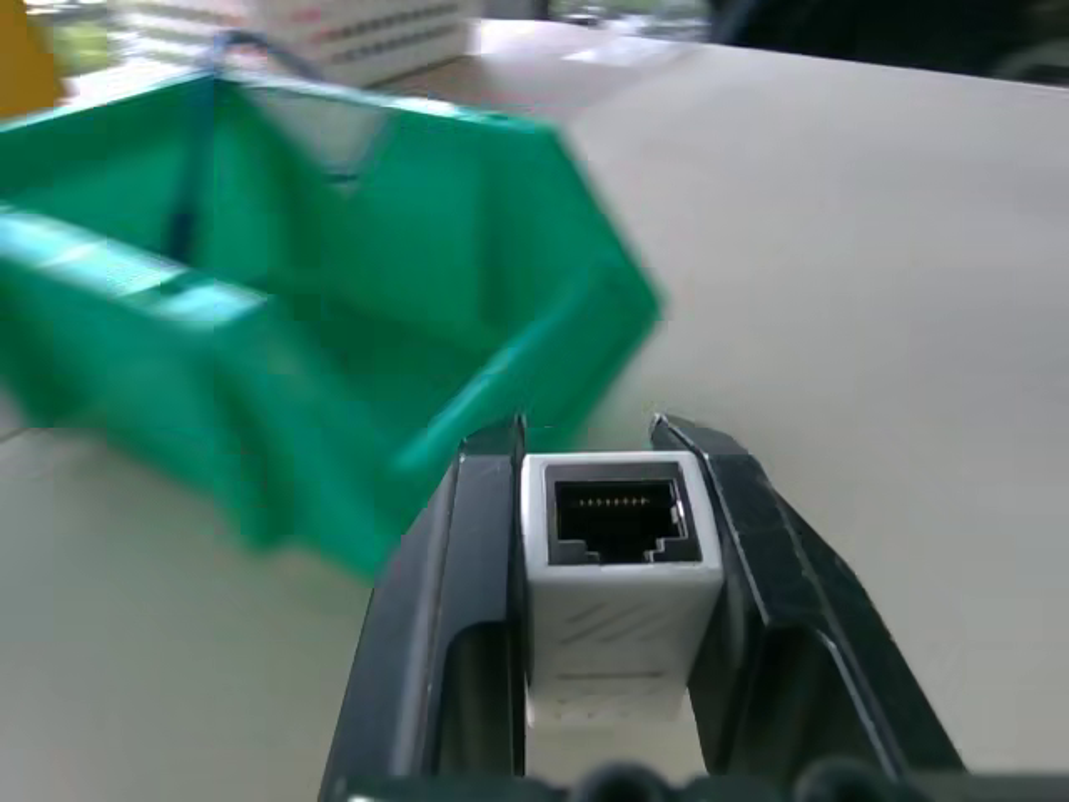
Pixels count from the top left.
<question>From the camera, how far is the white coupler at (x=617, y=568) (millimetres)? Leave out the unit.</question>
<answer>64</answer>
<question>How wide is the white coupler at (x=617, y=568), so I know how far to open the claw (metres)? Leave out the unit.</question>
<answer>0.019</answer>
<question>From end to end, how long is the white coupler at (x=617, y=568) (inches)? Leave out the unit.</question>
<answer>1.3</answer>
